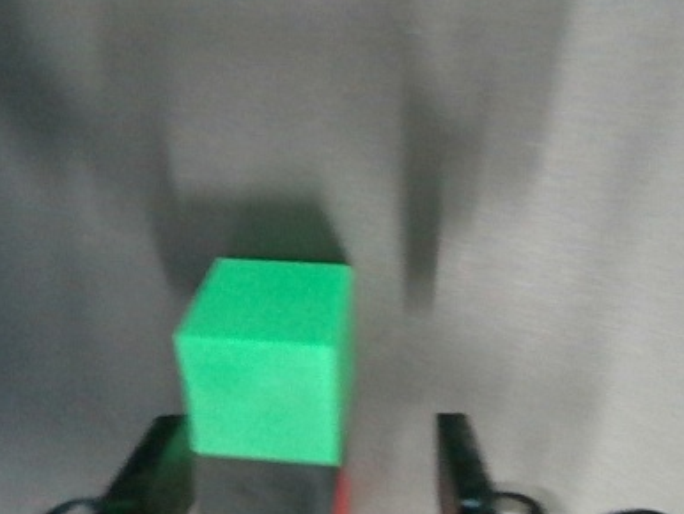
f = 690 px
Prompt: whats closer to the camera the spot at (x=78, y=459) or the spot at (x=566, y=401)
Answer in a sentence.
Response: Between the spot at (x=78, y=459) and the spot at (x=566, y=401), the lens is nearest to the spot at (x=566, y=401).

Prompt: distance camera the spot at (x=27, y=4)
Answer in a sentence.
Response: The spot at (x=27, y=4) lies at roughly 15.3 cm from the camera.

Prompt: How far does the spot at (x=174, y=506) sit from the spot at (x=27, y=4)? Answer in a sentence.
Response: The distance of the spot at (x=27, y=4) from the spot at (x=174, y=506) is about 11.6 cm.

